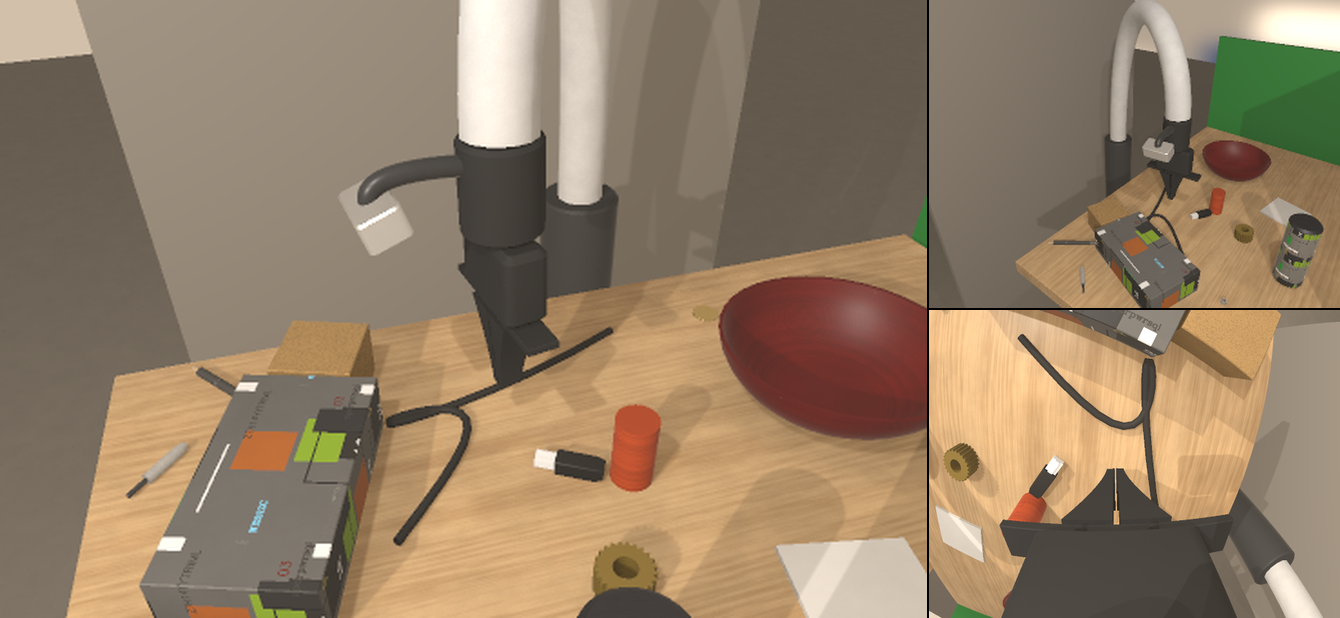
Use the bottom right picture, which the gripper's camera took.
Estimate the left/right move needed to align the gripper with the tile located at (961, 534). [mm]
228 millimetres to the left.
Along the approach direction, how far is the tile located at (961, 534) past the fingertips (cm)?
Around 3.8 centimetres forward.
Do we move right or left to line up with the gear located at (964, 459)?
Going by the photo, left.
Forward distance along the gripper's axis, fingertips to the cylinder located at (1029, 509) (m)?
0.011 metres forward.
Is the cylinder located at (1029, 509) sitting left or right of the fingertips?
The cylinder located at (1029, 509)? left.
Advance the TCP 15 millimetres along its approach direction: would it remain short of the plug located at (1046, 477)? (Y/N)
Y.
